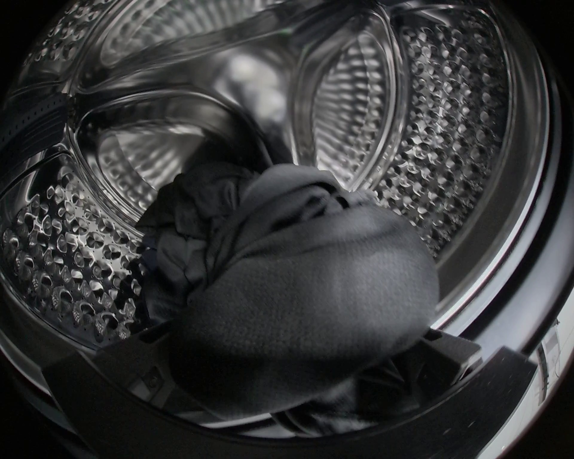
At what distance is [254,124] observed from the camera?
0.476ft

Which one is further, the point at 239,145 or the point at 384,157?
the point at 384,157

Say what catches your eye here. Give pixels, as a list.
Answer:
- drum (454, 119)

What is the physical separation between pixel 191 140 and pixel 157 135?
0.042 meters

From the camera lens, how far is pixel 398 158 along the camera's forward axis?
23.5 centimetres

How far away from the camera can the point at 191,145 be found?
0.160 m

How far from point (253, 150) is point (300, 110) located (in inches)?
2.85

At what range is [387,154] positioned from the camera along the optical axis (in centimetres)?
25.2

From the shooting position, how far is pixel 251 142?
0.159m

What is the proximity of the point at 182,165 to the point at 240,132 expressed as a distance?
96 millimetres

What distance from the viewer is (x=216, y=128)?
14.4cm

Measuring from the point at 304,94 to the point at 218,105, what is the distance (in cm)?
9.6

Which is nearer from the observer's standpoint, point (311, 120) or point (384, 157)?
point (311, 120)

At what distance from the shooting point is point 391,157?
0.247 meters

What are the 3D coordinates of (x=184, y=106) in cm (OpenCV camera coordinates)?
(-10.6, -12.9, 11.7)

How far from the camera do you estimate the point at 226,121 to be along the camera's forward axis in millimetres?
139

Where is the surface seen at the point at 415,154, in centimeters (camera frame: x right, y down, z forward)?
(22.5, -13.1, 20.2)

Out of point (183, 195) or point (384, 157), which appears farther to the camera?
point (384, 157)
